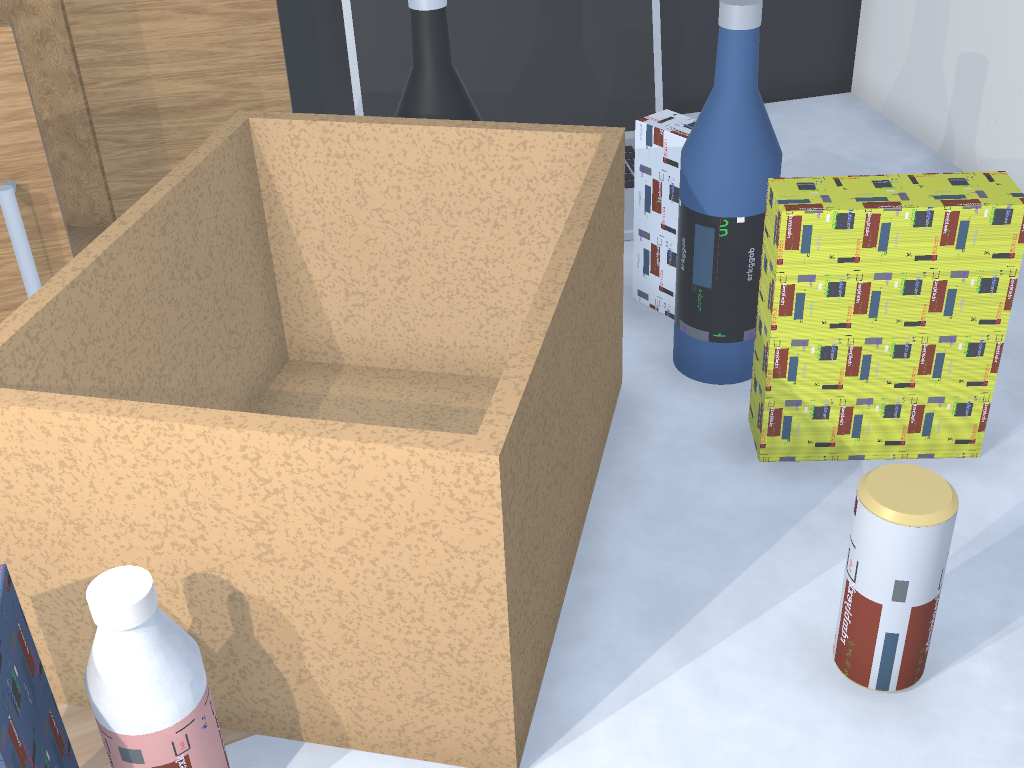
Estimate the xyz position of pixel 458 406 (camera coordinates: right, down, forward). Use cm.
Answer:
(-4.3, 1.8, 96.5)

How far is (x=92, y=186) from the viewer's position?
1.239 m

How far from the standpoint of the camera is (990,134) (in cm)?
125.7

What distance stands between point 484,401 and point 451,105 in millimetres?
236

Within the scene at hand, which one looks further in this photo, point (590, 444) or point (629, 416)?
point (629, 416)

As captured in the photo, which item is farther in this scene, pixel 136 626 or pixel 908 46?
pixel 908 46

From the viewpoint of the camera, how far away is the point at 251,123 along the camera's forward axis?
918mm

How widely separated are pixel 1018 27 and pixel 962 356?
0.509 meters

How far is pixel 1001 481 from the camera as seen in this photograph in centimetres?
86.6

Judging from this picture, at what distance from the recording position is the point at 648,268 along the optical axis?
1075 mm

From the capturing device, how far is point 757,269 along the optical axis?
36.72 inches

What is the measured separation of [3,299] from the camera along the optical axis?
906mm

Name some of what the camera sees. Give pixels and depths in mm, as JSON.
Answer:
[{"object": "box", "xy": [882, 314], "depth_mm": 825}]

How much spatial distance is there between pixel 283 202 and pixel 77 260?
0.815ft

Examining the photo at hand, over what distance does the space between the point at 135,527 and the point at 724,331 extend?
0.507m

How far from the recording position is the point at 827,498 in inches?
33.79

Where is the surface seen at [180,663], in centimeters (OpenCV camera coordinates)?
(-15.8, 13.3, 57.4)

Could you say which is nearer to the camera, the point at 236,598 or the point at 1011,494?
the point at 236,598
